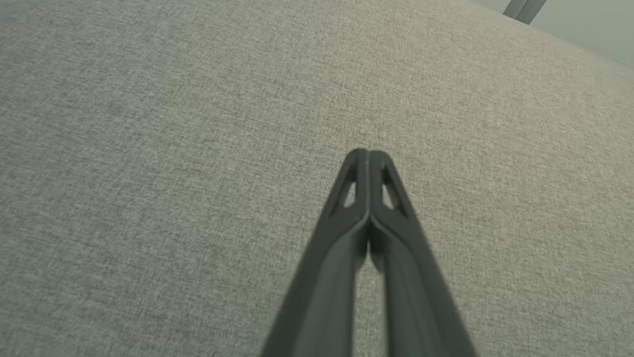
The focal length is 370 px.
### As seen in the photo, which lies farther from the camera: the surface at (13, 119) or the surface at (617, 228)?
The more distant is the surface at (617, 228).

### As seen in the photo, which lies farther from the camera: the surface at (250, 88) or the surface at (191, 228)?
The more distant is the surface at (250, 88).

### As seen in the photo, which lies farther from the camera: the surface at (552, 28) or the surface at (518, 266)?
The more distant is the surface at (552, 28).

